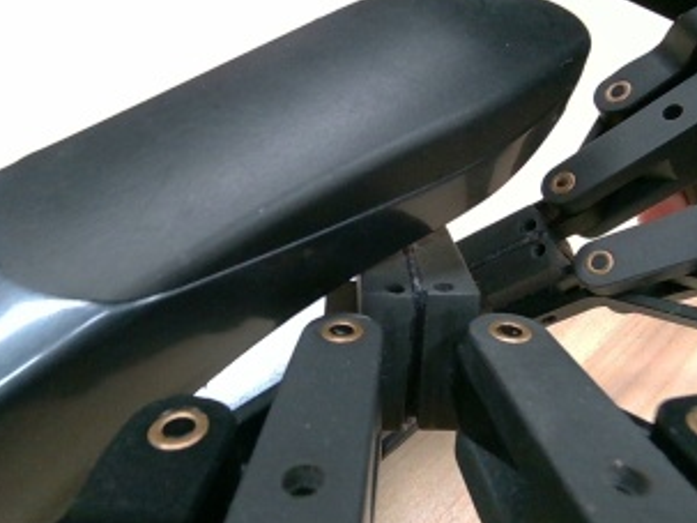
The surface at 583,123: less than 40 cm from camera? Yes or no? yes
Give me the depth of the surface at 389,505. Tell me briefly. Seen from the camera, the surface at 389,505 lies at a depth of 12.2 cm.
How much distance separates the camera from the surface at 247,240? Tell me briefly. Measured from the camera, the surface at 247,240 is 7.1 cm away.
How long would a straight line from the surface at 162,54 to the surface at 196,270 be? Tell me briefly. The surface at 162,54 and the surface at 196,270 sit about 20.6 cm from each other.
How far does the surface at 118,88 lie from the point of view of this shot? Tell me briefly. The surface at 118,88 sits 21.8 cm from the camera.
